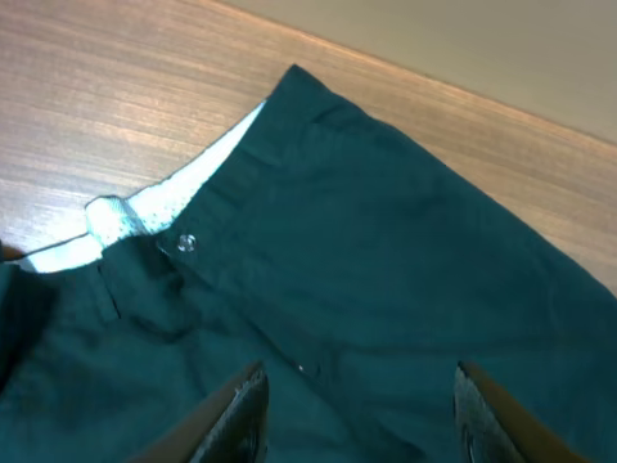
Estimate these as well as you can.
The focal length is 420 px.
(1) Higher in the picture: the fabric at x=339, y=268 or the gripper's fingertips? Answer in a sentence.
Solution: In the picture, the fabric at x=339, y=268 appears higher than the gripper's fingertips.
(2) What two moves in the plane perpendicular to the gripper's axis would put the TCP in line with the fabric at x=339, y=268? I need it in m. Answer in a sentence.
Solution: Go 0.022 metres to the left and 0.123 metres down.
